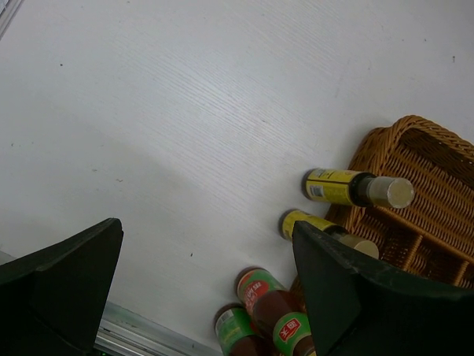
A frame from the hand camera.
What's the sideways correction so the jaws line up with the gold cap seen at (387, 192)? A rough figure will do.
Right by 156 millimetres

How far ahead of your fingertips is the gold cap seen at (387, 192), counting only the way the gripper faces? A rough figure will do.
Approx. 90 millimetres

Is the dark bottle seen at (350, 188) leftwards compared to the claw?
No

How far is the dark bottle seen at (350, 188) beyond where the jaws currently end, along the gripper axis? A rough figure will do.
Approx. 122 millimetres

